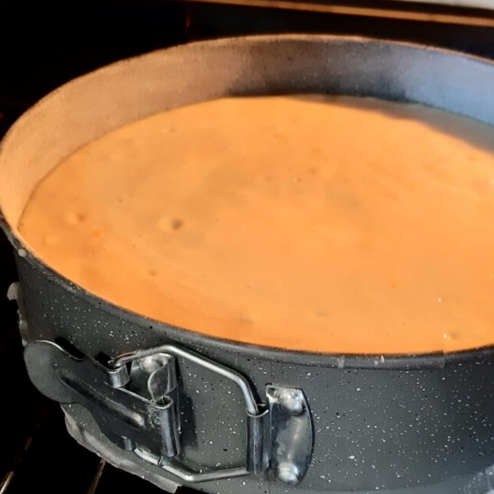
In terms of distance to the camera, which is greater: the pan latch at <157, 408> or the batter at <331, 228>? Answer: I'd go with the batter.
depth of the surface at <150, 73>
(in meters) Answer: Looks like 0.544 m.
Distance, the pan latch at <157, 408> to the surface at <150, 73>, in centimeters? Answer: About 19.7 cm.
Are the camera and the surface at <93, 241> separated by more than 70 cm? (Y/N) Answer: N.
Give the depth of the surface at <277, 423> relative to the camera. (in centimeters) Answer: Roughly 39.9 cm.
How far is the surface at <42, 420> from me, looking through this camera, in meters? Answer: I'd say 0.501 m.
